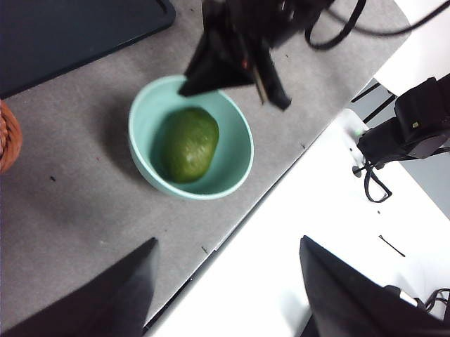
Which horizontal direction in the frame should the gripper slide to get away from the dark tray @ <50, 38>? Answer: right
gripper close to the wicker basket @ <10, 128>: should it move right or left to back off? Answer: right
Should the gripper move up or down in the image if it needs to get away from the dark tray @ <50, 38>? Answer: down
Regarding the picture, is the wicker basket @ <10, 128> down or up from the dark tray @ <50, 38>? Answer: down
Does a forward move of 10 centimeters take the gripper's fingertips past the dark tray @ <50, 38>? Reply YES or NO. Answer: NO
